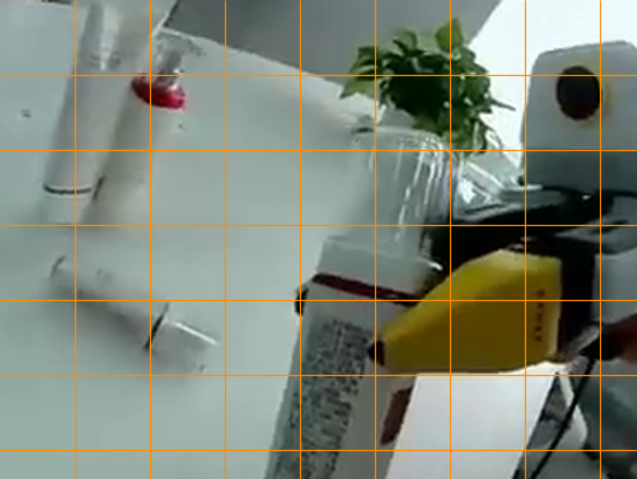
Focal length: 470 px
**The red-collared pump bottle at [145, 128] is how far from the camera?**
324 mm

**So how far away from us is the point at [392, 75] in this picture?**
1030 mm

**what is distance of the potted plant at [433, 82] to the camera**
978 mm

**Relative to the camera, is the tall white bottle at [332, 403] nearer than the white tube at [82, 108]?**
yes

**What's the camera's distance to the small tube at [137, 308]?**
282 mm

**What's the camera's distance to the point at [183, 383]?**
287 mm

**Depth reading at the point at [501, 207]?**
174 mm

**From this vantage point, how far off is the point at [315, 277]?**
113 mm

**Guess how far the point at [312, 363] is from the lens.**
109 mm

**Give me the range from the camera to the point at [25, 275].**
276 mm

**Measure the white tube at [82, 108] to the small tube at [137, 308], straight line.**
143 mm

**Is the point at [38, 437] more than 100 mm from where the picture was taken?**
yes

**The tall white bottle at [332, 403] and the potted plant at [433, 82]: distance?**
990 mm

